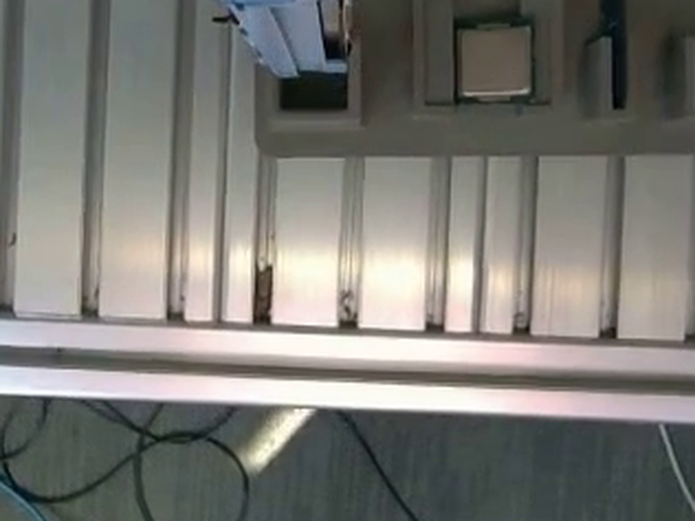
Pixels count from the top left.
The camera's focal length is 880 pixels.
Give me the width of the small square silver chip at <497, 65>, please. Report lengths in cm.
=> 3.1
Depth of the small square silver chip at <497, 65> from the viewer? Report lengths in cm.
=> 38.2
